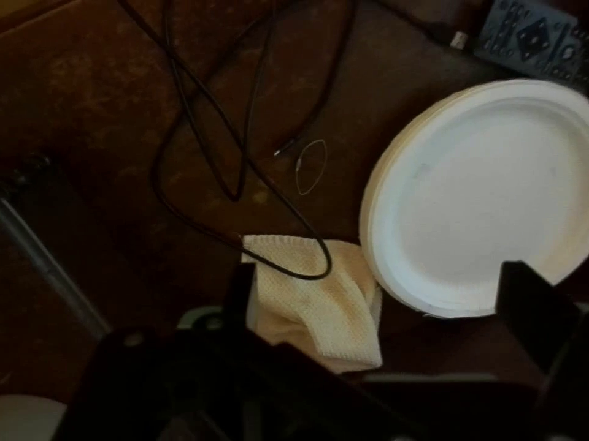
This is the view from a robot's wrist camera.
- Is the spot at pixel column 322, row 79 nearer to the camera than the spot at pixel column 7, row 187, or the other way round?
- the spot at pixel column 7, row 187
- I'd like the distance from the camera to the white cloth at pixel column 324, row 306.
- 46.2 centimeters
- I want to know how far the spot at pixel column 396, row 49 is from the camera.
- 41.3 centimeters
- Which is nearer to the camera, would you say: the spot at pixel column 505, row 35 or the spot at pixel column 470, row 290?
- the spot at pixel column 505, row 35
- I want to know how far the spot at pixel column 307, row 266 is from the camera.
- 46.8 centimeters
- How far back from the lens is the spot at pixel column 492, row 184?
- 46.2 centimeters
